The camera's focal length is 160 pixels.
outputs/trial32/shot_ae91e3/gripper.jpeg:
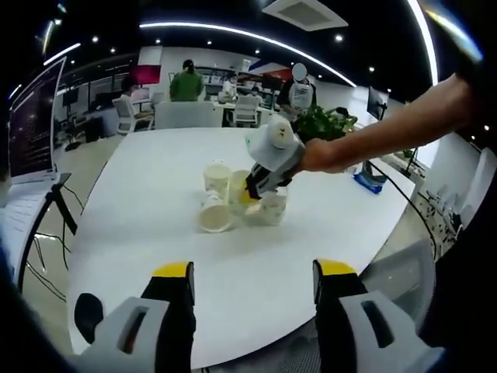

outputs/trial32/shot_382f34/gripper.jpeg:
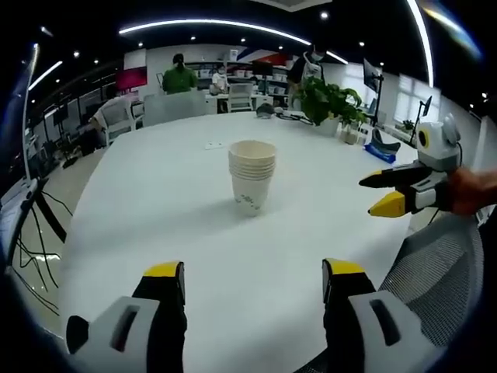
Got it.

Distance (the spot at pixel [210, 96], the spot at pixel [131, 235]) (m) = 2.834
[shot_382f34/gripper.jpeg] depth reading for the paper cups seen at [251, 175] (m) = 0.238
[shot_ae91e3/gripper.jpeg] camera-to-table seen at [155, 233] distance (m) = 0.313
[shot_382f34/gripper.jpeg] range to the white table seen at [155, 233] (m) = 0.248
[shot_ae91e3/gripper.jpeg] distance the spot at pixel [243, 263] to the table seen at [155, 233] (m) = 0.206
